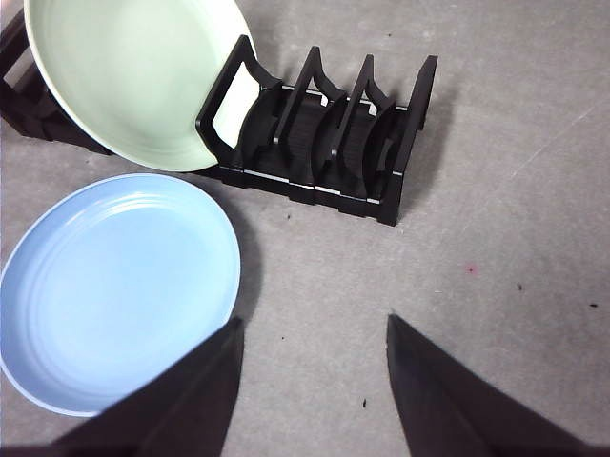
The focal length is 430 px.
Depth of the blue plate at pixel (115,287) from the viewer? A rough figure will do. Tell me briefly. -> Somewhere near 36 centimetres.
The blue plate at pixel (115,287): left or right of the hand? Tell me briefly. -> Left, judging by the image.
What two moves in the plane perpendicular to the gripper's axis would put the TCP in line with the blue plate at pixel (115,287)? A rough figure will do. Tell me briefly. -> Shift 17 centimetres to the left and 11 centimetres down.
